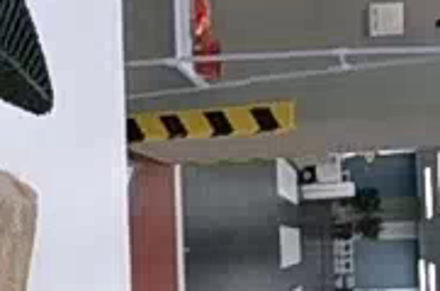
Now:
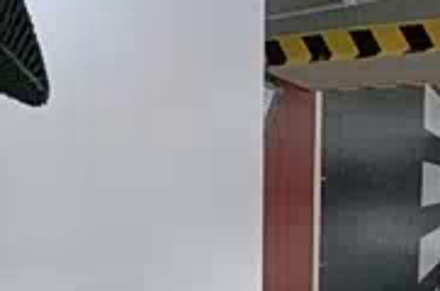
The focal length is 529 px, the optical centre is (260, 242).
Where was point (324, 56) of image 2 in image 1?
[181, 134]
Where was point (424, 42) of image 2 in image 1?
[271, 123]
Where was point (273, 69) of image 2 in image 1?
[133, 144]
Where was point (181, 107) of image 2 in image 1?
[47, 213]
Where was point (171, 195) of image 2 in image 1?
out of view
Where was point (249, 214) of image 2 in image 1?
out of view
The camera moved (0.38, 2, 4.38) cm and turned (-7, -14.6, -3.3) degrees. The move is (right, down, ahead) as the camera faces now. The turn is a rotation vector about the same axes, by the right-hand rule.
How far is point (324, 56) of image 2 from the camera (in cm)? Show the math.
Same point in image 1: (181, 134)
Lens distortion: small
Without the rotation = (181, 134) rotated by (7, 14.6, 3.3) degrees = (325, 64)
Shift in y = 64 - 56 = 8 px, too small to triangulate
Depth ≈ 206.8 cm
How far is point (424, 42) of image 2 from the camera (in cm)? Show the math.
Same point in image 1: (271, 123)
Lens distortion: small
Without the rotation = (271, 123) rotated by (7, 14.6, 3.3) degrees = (422, 51)
Shift in y = 51 - 42 = 9 px, too small to triangulate
Depth ≈ 188.7 cm
